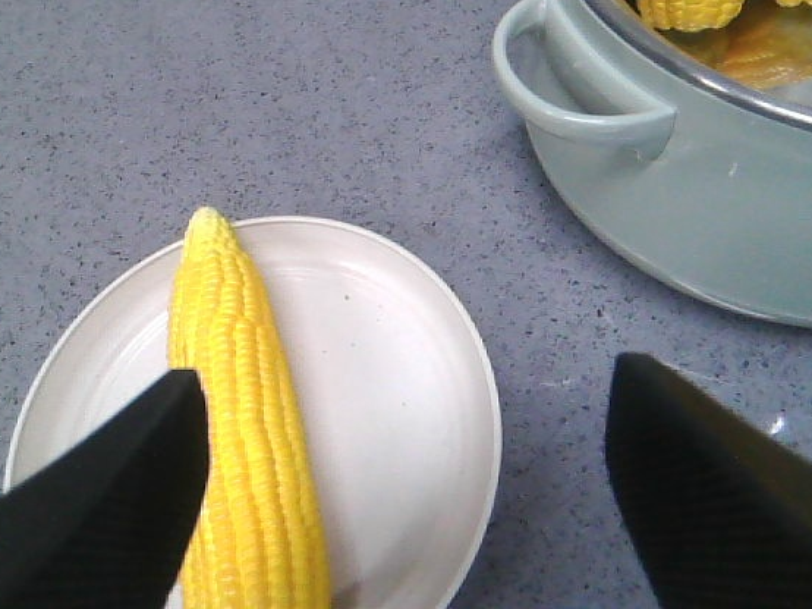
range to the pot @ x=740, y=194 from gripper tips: 0.169 meters
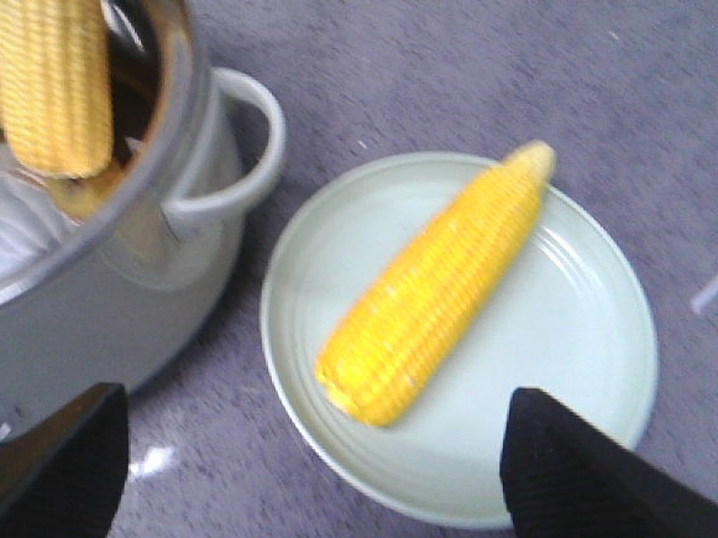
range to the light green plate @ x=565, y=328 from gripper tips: 0.245 meters
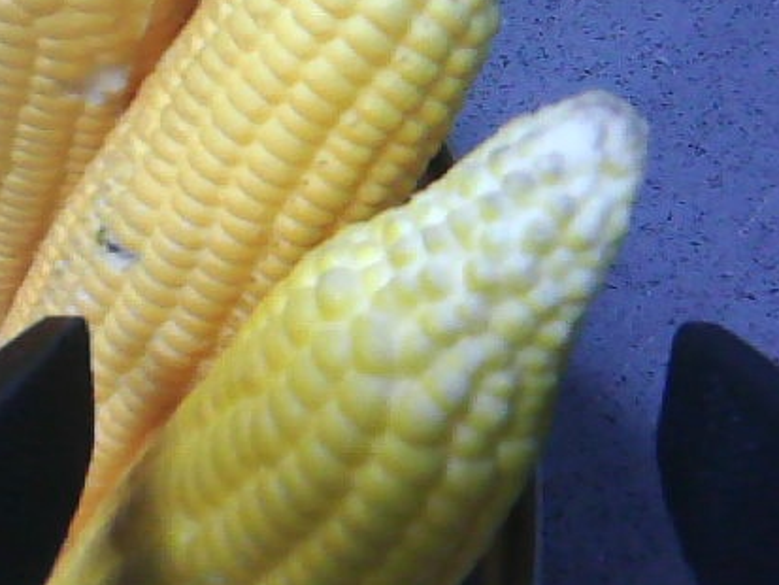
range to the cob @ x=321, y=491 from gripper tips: 0.018 meters
